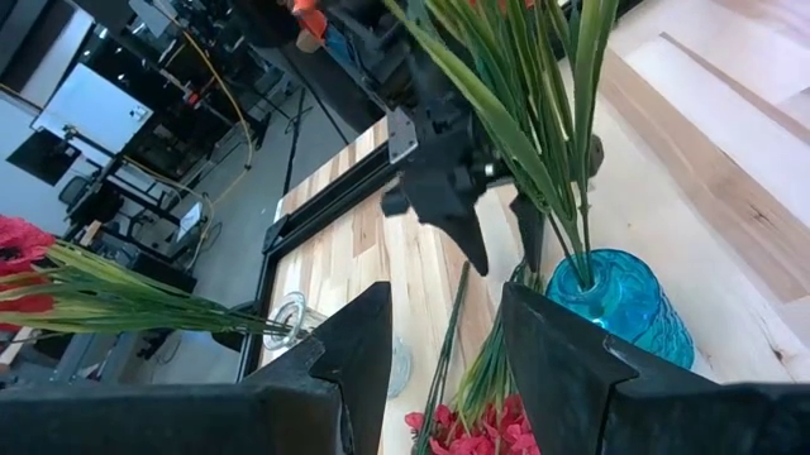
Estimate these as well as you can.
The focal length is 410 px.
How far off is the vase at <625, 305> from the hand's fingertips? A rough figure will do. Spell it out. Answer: Fourteen centimetres.
